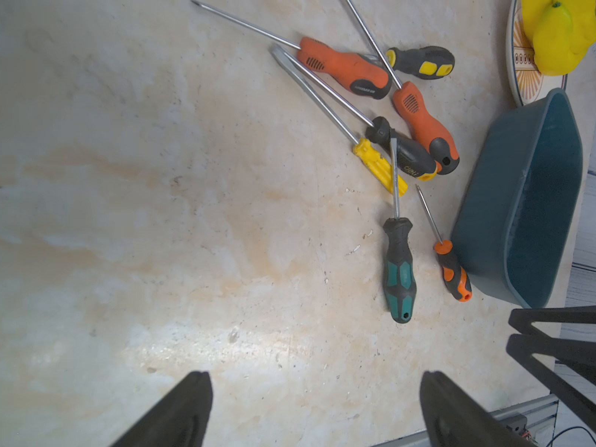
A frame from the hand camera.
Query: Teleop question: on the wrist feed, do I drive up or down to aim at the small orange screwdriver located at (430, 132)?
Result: up
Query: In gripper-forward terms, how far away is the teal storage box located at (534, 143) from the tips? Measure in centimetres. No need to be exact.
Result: approx. 22 cm
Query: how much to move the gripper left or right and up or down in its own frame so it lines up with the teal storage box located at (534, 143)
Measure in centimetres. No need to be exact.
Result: right by 25 cm, then up by 5 cm
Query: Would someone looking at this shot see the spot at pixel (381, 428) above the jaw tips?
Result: no
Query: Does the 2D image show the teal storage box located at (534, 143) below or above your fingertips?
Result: above
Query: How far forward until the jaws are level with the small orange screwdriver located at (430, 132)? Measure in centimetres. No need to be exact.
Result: approx. 20 cm
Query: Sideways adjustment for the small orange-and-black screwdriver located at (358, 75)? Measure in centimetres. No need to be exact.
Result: right by 4 cm
